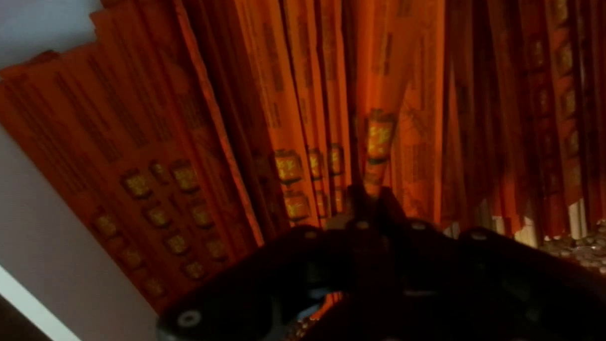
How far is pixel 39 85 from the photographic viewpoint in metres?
0.201

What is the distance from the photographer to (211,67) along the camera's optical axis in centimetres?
19.4

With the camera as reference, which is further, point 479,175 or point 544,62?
point 479,175

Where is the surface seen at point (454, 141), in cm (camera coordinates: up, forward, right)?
(1.6, 20.1, 8.3)

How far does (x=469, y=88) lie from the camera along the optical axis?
0.192 m

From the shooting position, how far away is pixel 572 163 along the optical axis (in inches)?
8.42

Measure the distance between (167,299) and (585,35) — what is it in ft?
0.990

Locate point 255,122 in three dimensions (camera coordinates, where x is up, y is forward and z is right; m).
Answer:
(0.028, 0.211, -0.027)

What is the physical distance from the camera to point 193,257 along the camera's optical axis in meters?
0.265

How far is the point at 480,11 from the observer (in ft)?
0.591

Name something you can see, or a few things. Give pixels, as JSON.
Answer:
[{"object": "orange packet", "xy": [379, 96]}]

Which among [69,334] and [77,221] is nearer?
[69,334]

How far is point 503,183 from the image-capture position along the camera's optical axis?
222 mm

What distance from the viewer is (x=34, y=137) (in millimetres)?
207

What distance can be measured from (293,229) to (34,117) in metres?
0.177

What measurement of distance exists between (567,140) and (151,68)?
234 mm
